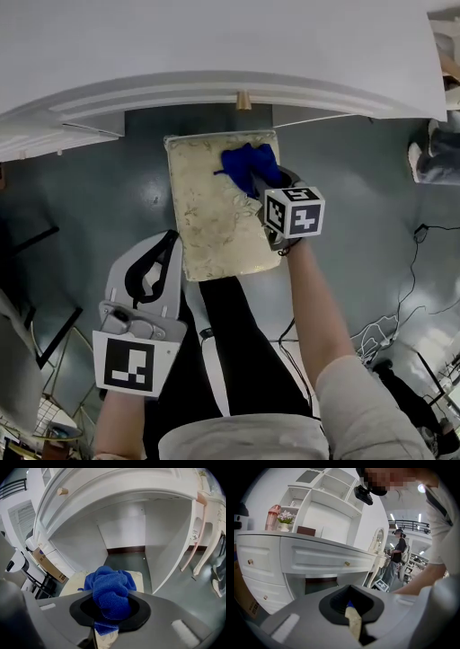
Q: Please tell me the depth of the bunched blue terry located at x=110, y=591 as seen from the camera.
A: Close to 6.7 centimeters.
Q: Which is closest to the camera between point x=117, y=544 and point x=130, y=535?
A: I'd say point x=130, y=535.
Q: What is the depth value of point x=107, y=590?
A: The depth is 6.6 centimeters.
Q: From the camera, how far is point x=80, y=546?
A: 45.2 centimeters or so.
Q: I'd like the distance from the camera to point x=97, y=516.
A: The camera is 60.0 centimeters from point x=97, y=516.
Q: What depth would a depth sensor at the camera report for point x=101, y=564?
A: Point x=101, y=564 sits about 78.4 centimeters away.
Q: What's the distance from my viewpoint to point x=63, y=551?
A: It's about 31.6 centimeters away.
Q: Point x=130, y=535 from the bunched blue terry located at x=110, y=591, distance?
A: It's about 74.7 centimeters.
